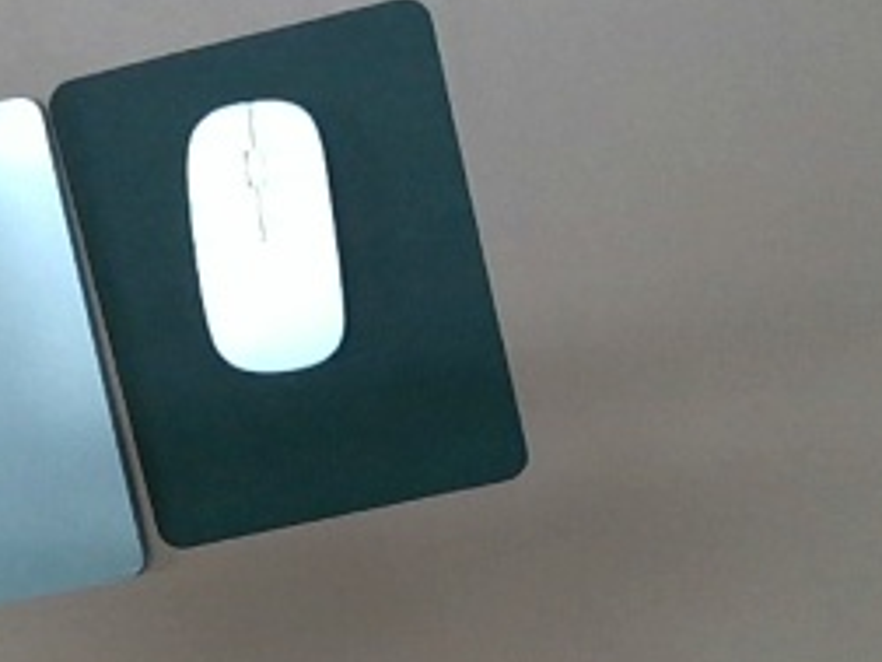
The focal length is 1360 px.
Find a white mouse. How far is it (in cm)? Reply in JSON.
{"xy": [260, 190], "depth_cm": 56.8}
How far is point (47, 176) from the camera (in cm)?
56.5
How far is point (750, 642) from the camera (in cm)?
58.2
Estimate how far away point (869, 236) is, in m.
0.558
